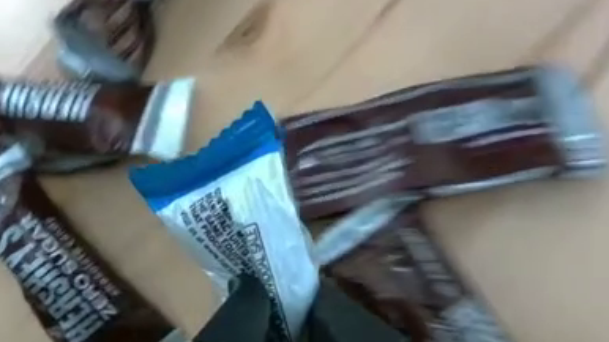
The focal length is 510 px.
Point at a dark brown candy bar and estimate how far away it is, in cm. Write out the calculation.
Position in the image: (469, 134)
Edges: (434, 83), (452, 195)
Span in the image = sqrt((452 - 434)**2 + (195 - 83)**2) = 113 px
Real span ~ 3.0 cm
Depth = focal length * real span / span in the image = 510 * 3.0 / 113 = 13.5 cm
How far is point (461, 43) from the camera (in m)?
0.141
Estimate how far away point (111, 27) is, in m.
0.139
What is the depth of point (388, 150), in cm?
12.8
